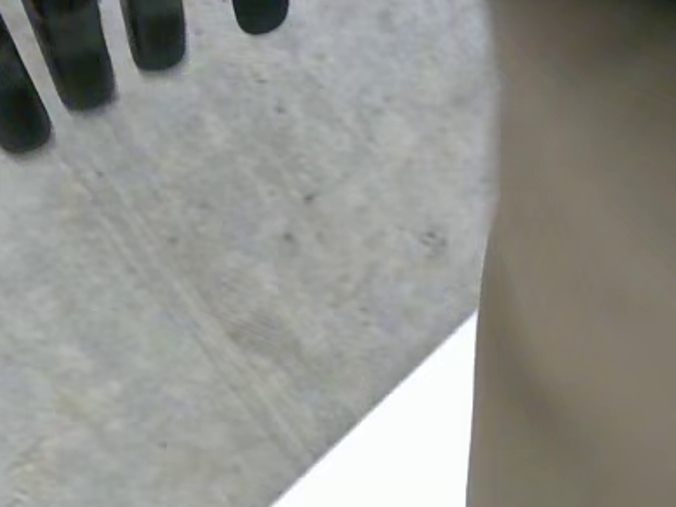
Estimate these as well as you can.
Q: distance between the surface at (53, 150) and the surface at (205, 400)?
roughly 21.5 cm
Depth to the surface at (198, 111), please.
The camera is 54.1 cm from the surface at (198, 111).
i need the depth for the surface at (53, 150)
I'd say 48.6 cm.
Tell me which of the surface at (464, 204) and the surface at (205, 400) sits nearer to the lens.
The nearer one is the surface at (205, 400).
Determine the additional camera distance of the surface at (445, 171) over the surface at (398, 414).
Around 12.5 cm deeper.
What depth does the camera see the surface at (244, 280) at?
I'd estimate 52.8 cm.
